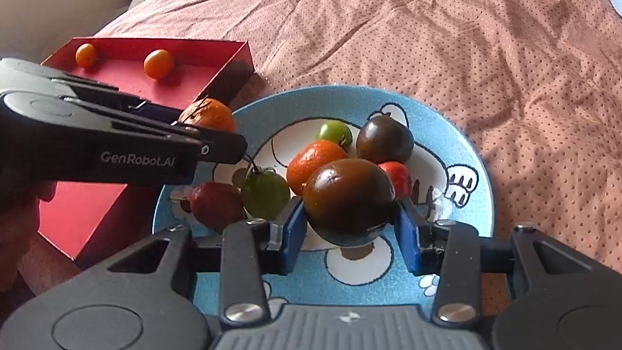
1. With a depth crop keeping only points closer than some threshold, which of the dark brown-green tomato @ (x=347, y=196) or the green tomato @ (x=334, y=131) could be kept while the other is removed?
The dark brown-green tomato.
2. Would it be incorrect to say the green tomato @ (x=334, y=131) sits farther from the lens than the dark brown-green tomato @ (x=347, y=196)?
No.
